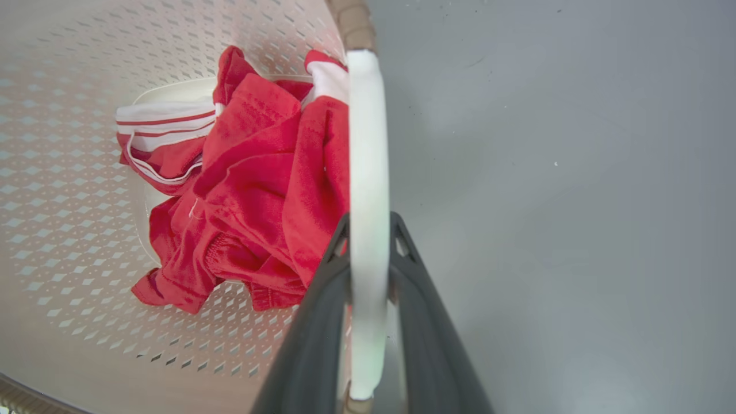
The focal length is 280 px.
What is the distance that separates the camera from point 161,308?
0.850ft

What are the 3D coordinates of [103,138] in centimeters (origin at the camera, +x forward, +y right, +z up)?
(28.2, -26.8, 6.7)

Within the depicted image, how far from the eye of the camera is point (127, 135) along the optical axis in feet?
0.944

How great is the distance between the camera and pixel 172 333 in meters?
0.239

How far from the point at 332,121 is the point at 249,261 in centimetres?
13.2

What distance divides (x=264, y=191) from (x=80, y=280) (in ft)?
0.755

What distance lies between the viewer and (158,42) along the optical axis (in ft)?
0.758

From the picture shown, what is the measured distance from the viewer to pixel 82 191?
272mm

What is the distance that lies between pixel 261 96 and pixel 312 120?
47 millimetres

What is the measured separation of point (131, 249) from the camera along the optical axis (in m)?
0.296

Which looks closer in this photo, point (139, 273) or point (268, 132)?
point (268, 132)

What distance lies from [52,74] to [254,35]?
0.177 m

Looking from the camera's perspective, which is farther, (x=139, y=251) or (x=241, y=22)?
(x=139, y=251)

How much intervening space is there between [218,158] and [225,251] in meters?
0.087

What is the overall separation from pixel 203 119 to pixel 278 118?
14.1 centimetres

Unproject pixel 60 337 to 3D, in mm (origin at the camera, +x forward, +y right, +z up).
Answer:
(210, -240, -105)

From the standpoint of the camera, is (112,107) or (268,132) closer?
(268,132)

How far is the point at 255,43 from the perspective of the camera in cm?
22.8

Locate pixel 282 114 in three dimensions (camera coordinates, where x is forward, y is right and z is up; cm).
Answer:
(18.2, -5.4, 5.7)

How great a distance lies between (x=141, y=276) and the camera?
0.945ft

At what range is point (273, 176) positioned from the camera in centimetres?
17.6
